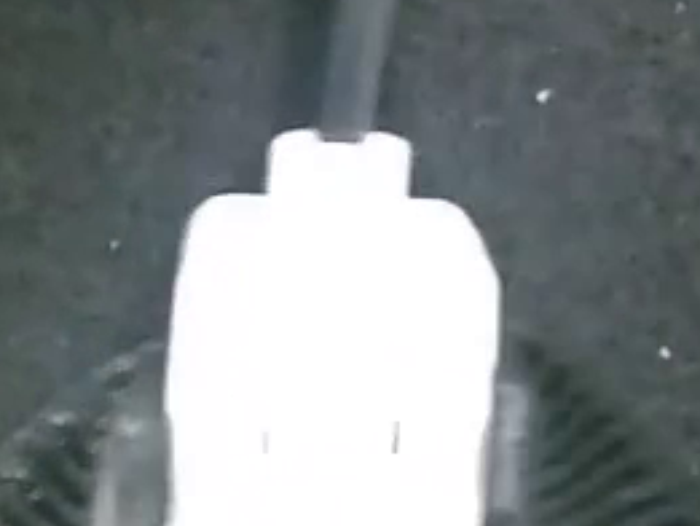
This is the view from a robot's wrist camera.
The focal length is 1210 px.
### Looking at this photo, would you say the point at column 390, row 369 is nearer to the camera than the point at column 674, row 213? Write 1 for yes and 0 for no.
1

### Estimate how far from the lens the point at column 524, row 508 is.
Approximately 4.1 in.

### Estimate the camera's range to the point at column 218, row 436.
Approximately 4.3 in.

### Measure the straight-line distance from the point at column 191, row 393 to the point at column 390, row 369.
Approximately 0.7 in.

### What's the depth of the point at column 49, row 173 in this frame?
Approximately 4.6 in.

